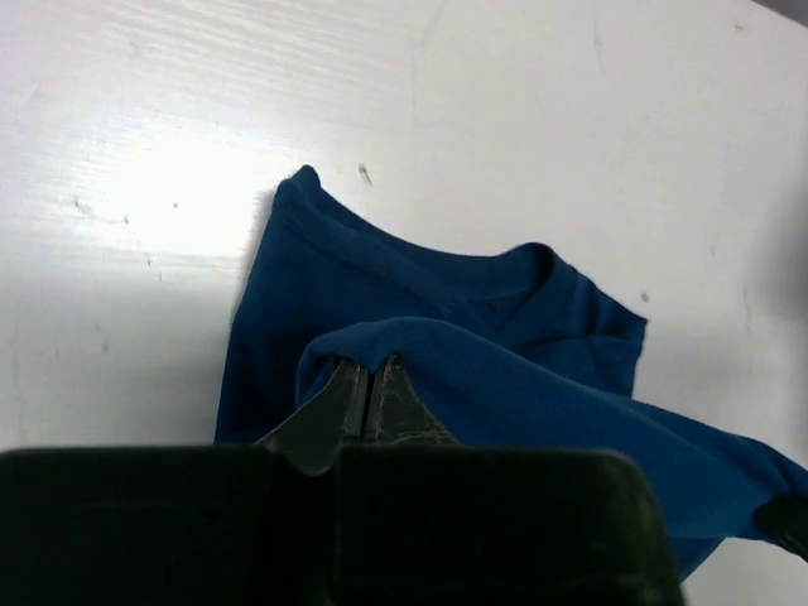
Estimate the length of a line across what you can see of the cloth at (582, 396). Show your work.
Physical size ≈ 23.9 cm
Edges: (242, 298), (780, 453)
Size in pixels = √((780 − 242)² + (453 − 298)²) = 560 px
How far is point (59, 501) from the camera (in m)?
0.033
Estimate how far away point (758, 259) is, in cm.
36.2
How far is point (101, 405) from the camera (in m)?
0.205
